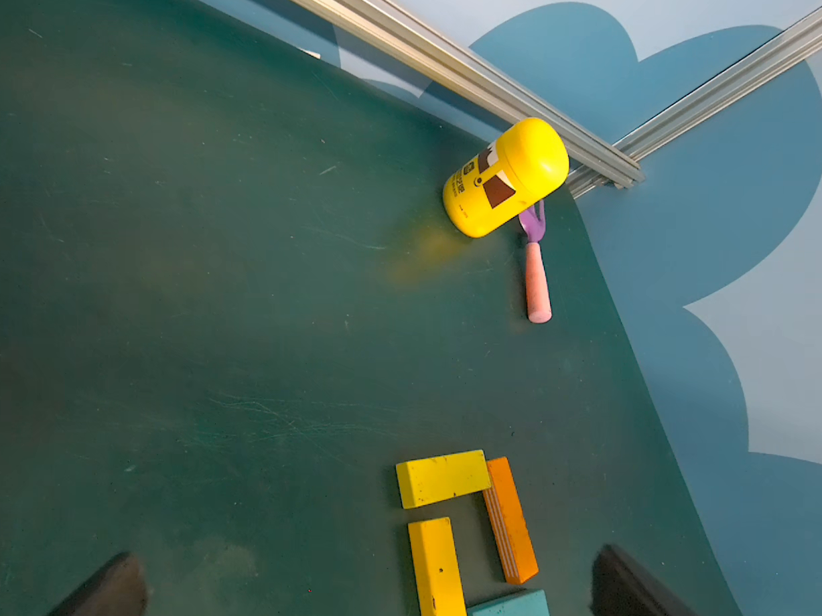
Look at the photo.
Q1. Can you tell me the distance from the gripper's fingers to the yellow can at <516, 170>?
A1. 0.378 metres

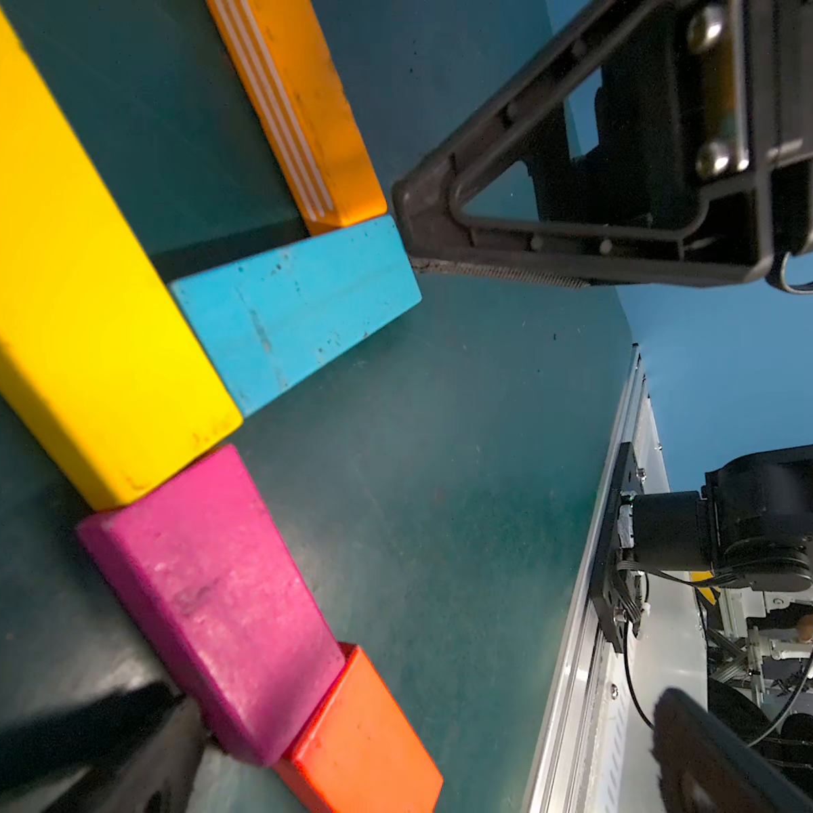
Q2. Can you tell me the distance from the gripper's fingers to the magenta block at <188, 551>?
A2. 0.055 metres

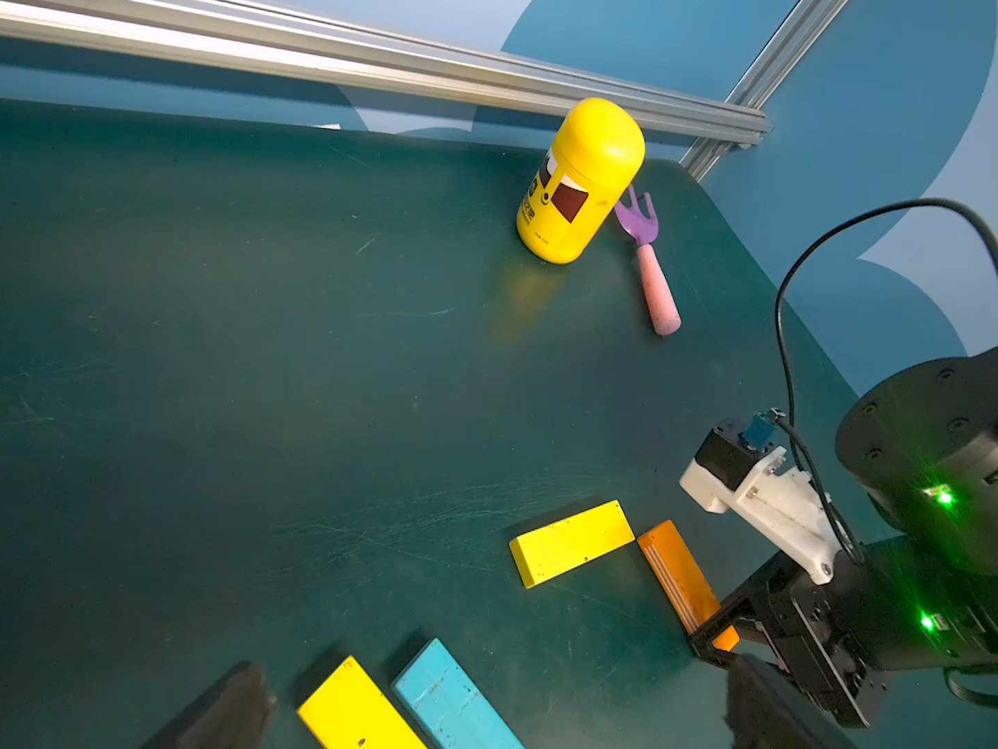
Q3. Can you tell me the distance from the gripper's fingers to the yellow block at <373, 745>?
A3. 0.158 metres

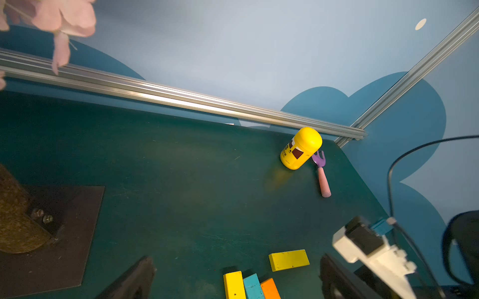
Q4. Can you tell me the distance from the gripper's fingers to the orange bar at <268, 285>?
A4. 0.253 metres

